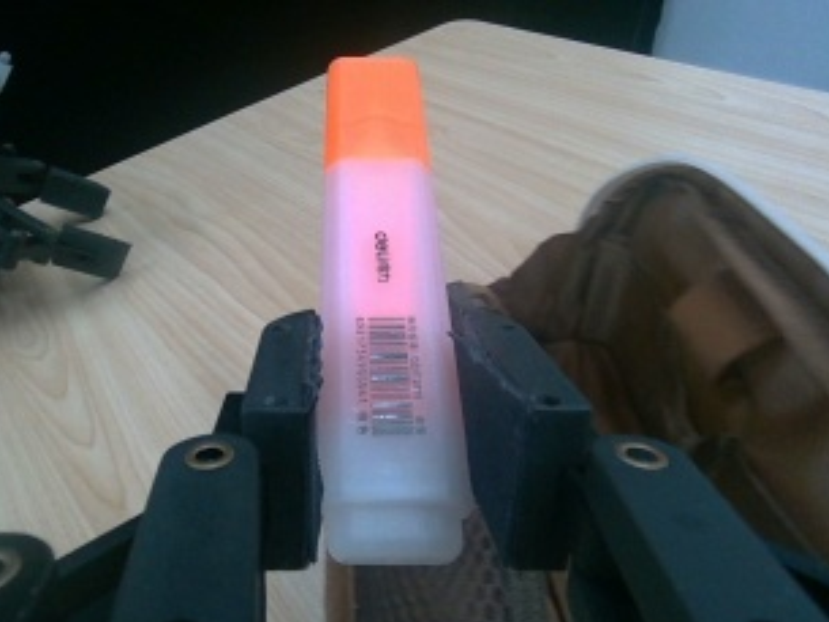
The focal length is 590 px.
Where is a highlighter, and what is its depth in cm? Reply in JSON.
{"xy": [390, 419], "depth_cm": 8.6}
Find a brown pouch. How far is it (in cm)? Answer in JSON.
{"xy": [729, 351], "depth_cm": 15.2}
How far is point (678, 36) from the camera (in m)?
1.609
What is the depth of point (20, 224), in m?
0.310
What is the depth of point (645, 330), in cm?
20.6
